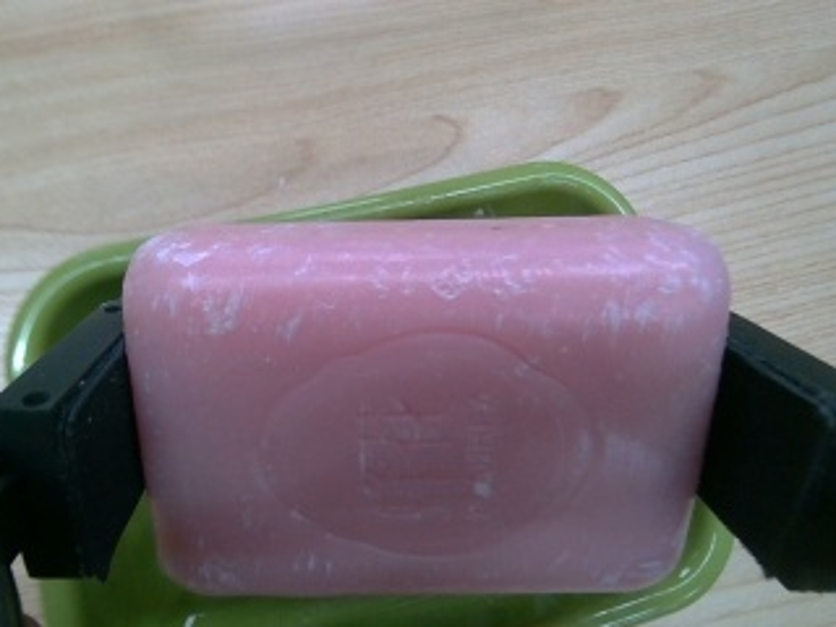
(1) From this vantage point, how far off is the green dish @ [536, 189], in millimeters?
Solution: approximately 114 mm
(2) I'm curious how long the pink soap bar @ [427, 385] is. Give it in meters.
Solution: approximately 0.076 m
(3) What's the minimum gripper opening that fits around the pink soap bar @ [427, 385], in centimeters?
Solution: approximately 5.2 cm
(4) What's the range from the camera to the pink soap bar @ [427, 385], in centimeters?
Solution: approximately 7.0 cm
